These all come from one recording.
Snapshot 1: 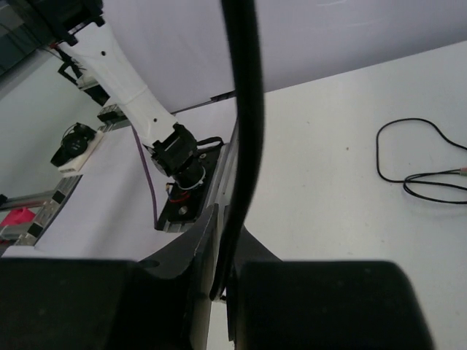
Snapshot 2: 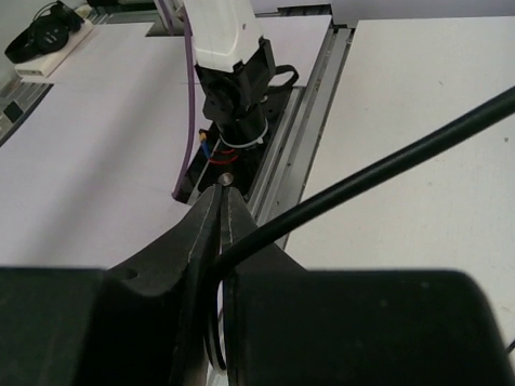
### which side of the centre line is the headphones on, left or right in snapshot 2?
left

